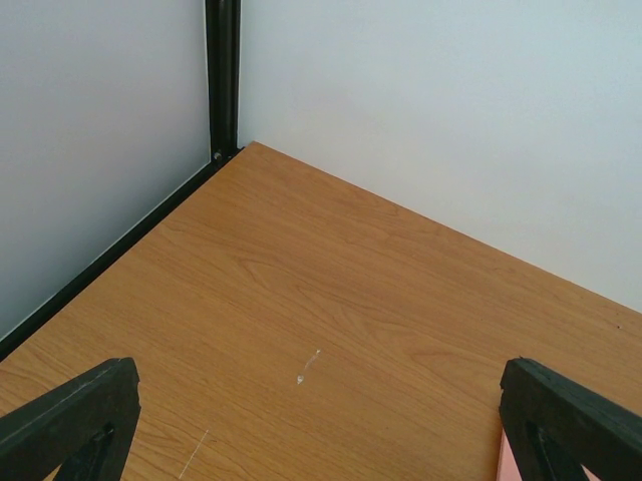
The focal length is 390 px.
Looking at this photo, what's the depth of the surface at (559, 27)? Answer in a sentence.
The distance from the camera to the surface at (559, 27) comes out to 349 mm.
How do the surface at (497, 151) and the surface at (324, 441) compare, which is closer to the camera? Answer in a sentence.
Comparing the surface at (497, 151) and the surface at (324, 441), the smaller distance from the camera belongs to the surface at (324, 441).
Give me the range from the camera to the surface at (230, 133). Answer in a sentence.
The photo places the surface at (230, 133) at a depth of 566 mm.
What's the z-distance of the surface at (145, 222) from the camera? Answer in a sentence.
The surface at (145, 222) sits 502 mm from the camera.
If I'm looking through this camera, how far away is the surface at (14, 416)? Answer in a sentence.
The camera depth at the surface at (14, 416) is 64 mm.
